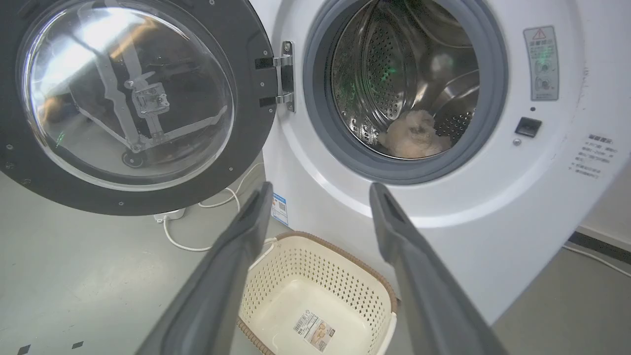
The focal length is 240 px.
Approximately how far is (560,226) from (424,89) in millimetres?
515

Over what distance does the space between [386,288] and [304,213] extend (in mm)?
283

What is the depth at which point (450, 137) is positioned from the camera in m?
0.637

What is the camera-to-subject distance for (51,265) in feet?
2.186

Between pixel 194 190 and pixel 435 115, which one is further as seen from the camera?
pixel 435 115

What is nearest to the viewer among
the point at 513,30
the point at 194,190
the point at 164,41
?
the point at 513,30

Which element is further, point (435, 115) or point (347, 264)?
point (435, 115)

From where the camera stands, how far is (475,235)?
376 millimetres

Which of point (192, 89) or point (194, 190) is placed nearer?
point (192, 89)

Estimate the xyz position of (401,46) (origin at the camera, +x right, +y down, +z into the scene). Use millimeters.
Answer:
(250, -370, 683)

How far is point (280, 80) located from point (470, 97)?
1.621 feet

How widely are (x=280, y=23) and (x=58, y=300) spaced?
0.867 m

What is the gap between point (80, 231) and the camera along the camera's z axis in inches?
30.60

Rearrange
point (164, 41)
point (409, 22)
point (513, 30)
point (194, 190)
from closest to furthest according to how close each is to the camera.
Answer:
point (513, 30) → point (164, 41) → point (194, 190) → point (409, 22)

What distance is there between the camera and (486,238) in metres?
0.367

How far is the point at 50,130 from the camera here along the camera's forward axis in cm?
30.5

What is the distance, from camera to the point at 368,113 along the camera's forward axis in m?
0.796

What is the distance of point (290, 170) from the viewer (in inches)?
24.29

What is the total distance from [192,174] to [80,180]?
184 mm

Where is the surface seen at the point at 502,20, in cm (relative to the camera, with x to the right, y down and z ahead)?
(21.7, -17.9, 26.5)

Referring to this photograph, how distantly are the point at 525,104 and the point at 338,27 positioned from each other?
306 mm

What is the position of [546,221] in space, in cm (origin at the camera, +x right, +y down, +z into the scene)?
(30.6, 6.0, 30.4)

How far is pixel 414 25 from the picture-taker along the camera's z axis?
635 millimetres
